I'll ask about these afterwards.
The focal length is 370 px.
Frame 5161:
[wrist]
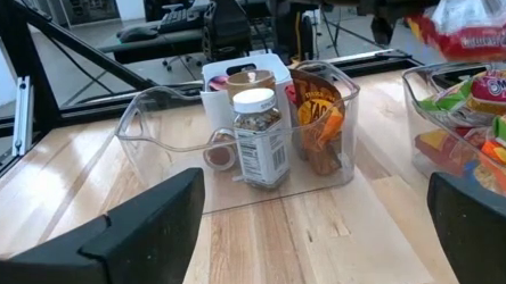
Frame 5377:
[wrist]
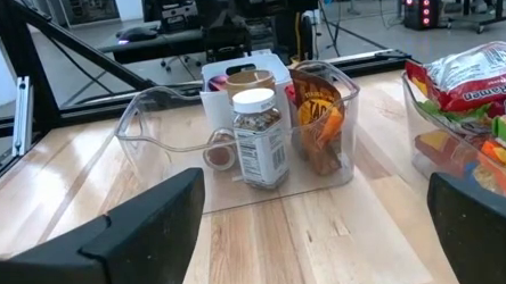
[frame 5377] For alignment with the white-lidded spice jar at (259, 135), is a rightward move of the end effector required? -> No
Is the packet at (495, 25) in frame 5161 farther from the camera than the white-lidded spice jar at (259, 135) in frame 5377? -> No
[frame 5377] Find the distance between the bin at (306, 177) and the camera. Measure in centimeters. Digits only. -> 41.9
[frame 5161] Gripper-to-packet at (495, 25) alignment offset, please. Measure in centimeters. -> 16.9 right; 2.5 up
